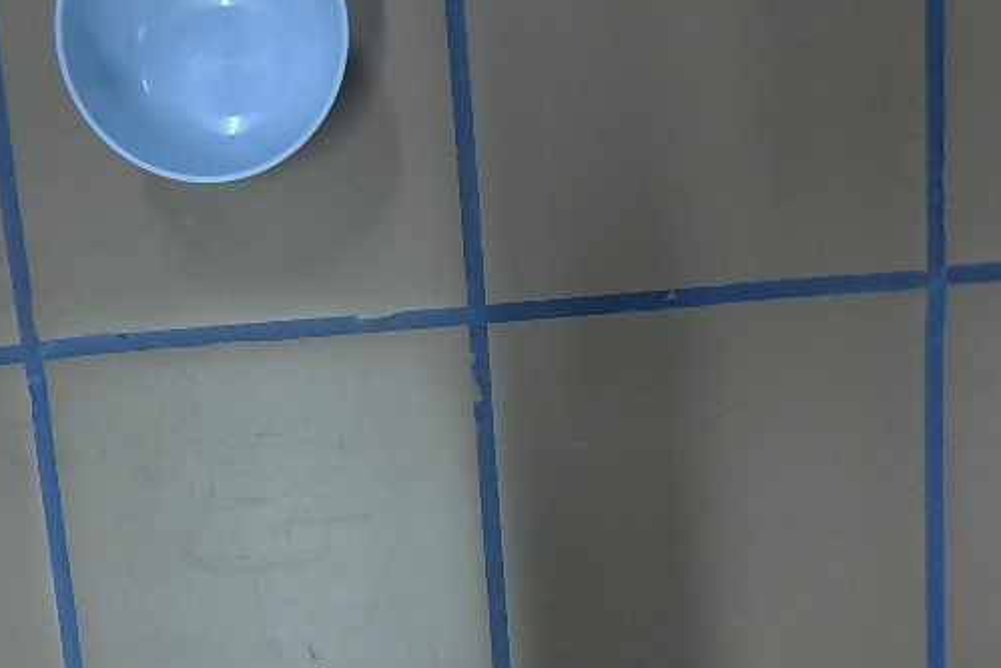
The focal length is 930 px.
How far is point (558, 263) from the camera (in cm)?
49.0
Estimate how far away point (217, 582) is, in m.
0.519
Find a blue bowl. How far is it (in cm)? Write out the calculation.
Pixel: (201, 61)
Edges: (61, 67), (344, 67)
Apparent size = 344 - 61 = 283 px
Actual size ~ 13.1 cm
Distance from the camera = focal length * actual size / apparent size = 930 * 13.1 / 283 = 43.0 cm
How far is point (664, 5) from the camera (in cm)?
47.1
